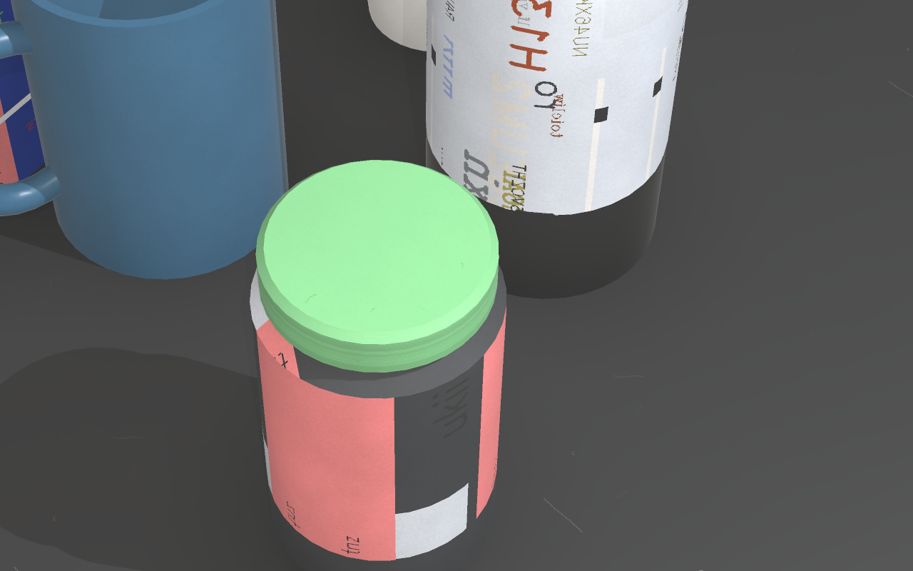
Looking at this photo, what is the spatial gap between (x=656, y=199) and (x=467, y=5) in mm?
113

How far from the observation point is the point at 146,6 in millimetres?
631

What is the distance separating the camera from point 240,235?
2.036 feet

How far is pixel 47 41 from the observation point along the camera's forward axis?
1.816ft

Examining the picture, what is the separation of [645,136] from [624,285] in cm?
6.3

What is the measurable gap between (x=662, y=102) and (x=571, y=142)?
0.106ft

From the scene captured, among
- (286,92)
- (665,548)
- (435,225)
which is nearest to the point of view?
(435,225)

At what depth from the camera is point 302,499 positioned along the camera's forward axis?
519 mm

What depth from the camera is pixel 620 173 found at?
58.4cm

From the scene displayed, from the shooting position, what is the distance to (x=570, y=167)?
0.57 m

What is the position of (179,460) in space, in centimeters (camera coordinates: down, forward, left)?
(5.2, 57.8, 8.2)

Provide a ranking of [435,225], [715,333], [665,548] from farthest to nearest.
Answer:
[715,333], [665,548], [435,225]

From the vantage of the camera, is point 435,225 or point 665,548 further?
point 665,548

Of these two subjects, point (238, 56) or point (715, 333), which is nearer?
point (238, 56)

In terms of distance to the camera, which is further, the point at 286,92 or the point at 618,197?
the point at 286,92

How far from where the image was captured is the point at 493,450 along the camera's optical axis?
0.53 metres

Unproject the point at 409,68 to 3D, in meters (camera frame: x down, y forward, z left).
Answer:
(-0.076, 0.686, 0.016)

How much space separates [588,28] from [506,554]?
0.496 ft

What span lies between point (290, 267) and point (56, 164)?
158 mm

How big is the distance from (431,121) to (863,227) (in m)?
0.15

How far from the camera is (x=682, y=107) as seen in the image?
67.6 cm

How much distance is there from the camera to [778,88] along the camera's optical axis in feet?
2.24

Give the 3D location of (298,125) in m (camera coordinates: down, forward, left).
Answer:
(-0.054, 0.667, 0.054)
